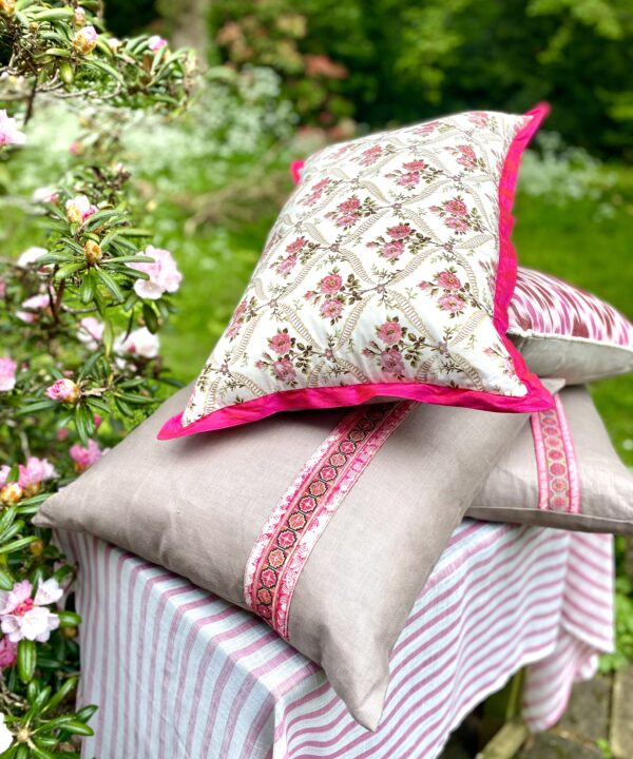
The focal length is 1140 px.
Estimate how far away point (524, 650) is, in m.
1.56
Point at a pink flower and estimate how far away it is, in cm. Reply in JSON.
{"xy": [157, 274], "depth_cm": 133.1}
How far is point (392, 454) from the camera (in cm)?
121.3
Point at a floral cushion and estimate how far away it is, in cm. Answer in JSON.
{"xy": [383, 283], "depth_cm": 117.7}
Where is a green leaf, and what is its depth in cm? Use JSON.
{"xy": [26, 660], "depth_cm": 124.2}
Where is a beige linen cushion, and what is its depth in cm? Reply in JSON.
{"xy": [260, 480], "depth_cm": 118.7}
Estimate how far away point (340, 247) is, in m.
1.22
